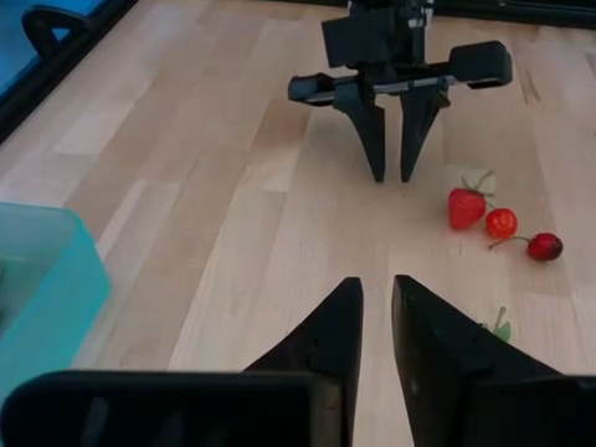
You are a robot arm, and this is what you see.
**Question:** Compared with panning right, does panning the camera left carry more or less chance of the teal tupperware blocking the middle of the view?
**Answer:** more

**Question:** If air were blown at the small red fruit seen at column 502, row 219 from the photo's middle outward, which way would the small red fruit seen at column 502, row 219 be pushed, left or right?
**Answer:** right

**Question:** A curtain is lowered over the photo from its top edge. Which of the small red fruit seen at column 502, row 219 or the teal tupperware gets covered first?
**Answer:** the small red fruit

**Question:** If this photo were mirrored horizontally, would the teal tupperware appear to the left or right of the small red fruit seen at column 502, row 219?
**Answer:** right

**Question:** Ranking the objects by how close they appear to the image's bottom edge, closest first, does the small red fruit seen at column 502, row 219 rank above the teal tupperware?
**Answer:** no

